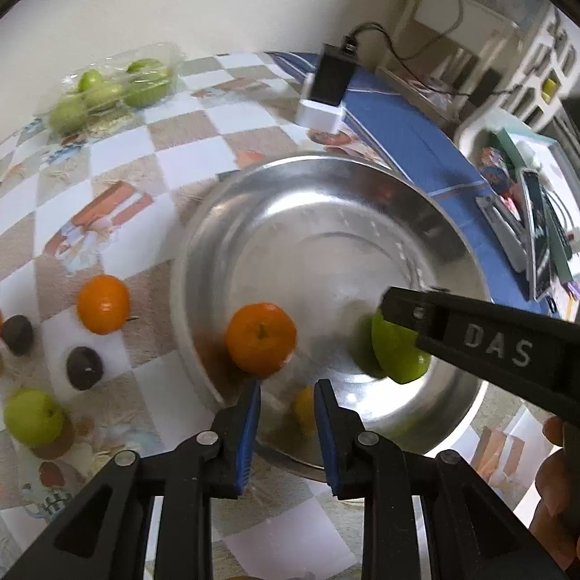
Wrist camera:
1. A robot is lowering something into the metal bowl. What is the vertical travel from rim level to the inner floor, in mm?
32 mm
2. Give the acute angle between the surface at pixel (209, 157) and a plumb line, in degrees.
90°
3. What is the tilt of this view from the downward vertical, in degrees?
25°
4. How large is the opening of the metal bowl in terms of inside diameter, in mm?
215 mm
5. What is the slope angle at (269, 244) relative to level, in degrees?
4°
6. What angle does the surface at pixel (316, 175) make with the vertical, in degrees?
34°
